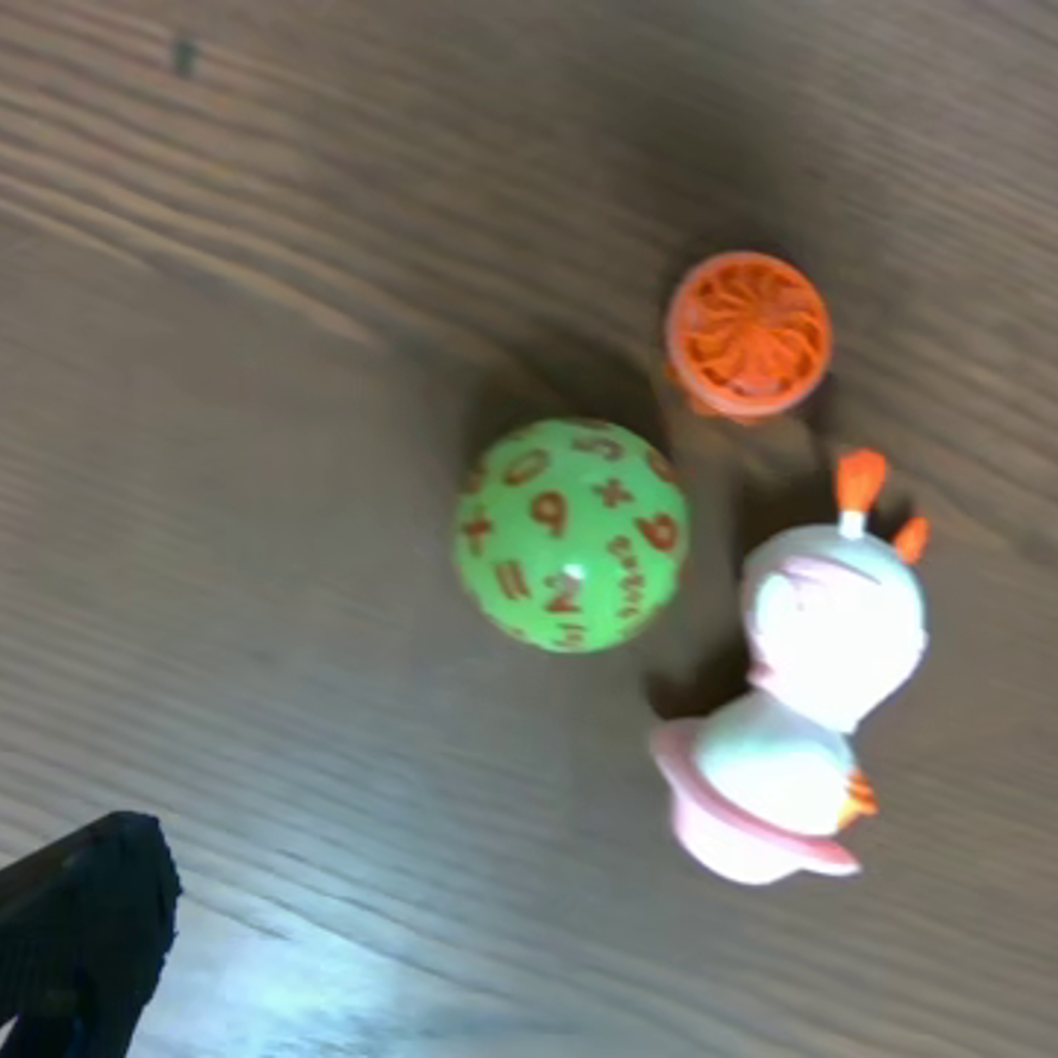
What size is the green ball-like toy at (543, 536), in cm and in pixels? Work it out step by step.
Actual size ≈ 6.1 cm
Edges: (456, 536), (686, 536)
Size in pixels = 686 - 456 = 230 px
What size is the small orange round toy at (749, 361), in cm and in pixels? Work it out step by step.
Actual size ≈ 5.3 cm
Edges: (749, 254), (749, 421)
Size in pixels = 421 - 254 = 167 px
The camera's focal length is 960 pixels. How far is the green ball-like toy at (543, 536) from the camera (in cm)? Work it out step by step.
Depth = focal length * actual size / size in pixels = 960 * 6.1 / 230 = 25.5 cm
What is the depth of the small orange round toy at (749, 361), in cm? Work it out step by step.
Depth = focal length * actual size / size in pixels = 960 * 5.3 / 167 = 30.5 cm
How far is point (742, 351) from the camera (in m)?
0.297
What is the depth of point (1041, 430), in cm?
33.4
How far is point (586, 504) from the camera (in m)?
0.242
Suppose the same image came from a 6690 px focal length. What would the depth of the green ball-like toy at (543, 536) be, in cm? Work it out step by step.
Depth = focal length * actual size / size in pixels = 6690 * 6.1 / 230 = 177.4 cm
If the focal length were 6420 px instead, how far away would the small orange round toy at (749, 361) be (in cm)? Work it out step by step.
Depth = focal length * actual size / size in pixels = 6420 * 5.3 / 167 = 203.7 cm
